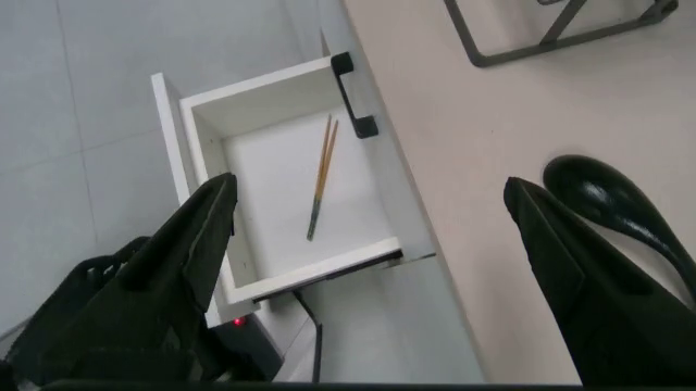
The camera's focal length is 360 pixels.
Question: 200 cm — is the spot at column 77, row 51 closer than that to the camera?
Answer: yes

Question: Please determine how far apart the spot at column 165, row 46 and the spot at column 611, row 106 are.
Answer: Straight line: 122.0 cm.

Question: farther from camera: the spot at column 165, row 46 or the spot at column 618, row 46?
Answer: The spot at column 165, row 46, it's more distant.

